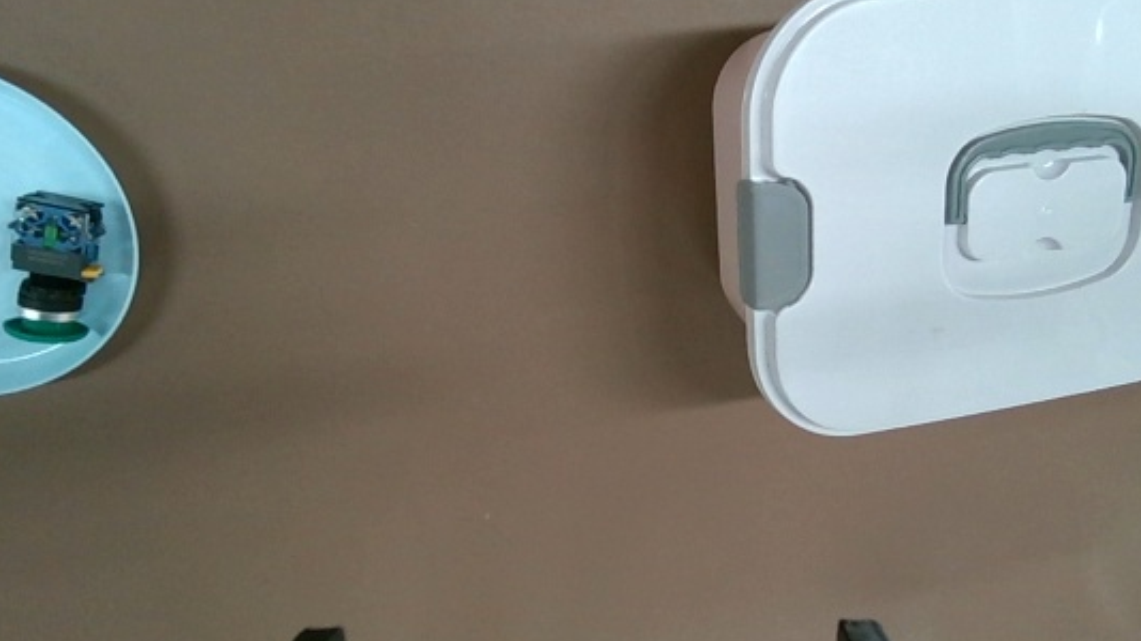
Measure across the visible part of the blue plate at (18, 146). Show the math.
True span ~ 15.2 cm
Opposite edges: (49, 110), (49, 381)
Apparent span = 381 - 110 = 271 px
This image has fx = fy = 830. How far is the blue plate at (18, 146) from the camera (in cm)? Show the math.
Depth = focal length * true span / apparent span = 830 * 15.2 / 271 = 46.6 cm
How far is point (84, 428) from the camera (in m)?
0.502
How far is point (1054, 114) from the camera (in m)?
0.420
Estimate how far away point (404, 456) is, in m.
0.560
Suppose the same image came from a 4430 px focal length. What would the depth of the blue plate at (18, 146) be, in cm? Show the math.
Depth = focal length * true span / apparent span = 4430 * 15.2 / 271 = 248.5 cm
